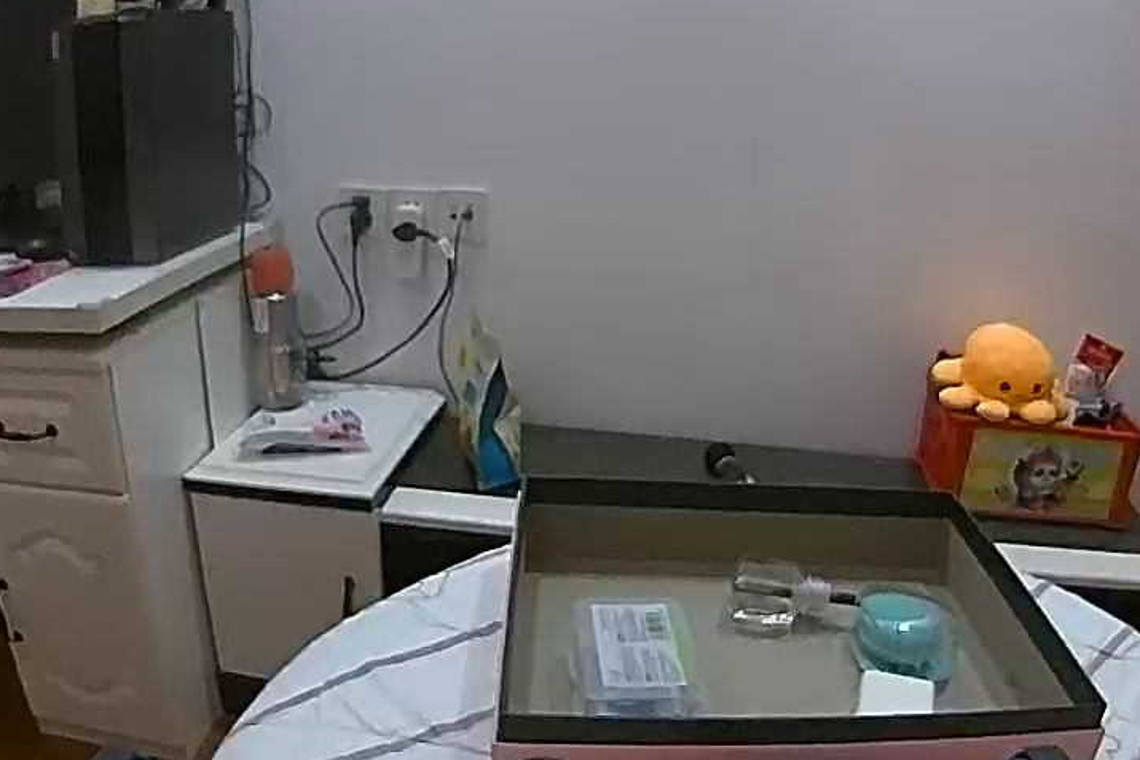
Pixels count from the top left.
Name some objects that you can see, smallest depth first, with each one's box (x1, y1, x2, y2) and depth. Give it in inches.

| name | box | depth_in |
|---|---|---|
| clear plastic case | [572, 596, 700, 719] | 18.4 |
| teal round container | [853, 591, 953, 684] | 19.8 |
| orange octopus plush toy | [931, 323, 1062, 425] | 51.5 |
| small doll figurine | [1060, 335, 1124, 427] | 55.7 |

